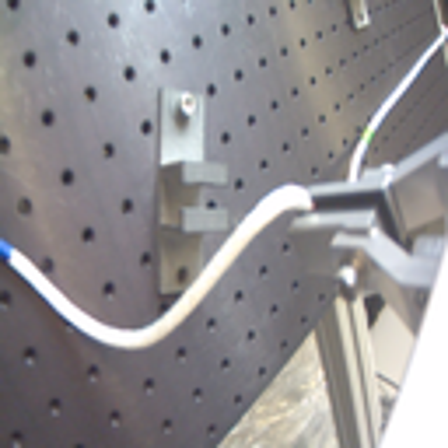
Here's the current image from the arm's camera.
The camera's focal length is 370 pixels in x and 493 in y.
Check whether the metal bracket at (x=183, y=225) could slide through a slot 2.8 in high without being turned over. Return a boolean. True
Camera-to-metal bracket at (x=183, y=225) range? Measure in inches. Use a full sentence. The metal bracket at (x=183, y=225) has a depth from the camera of 6.9 in.
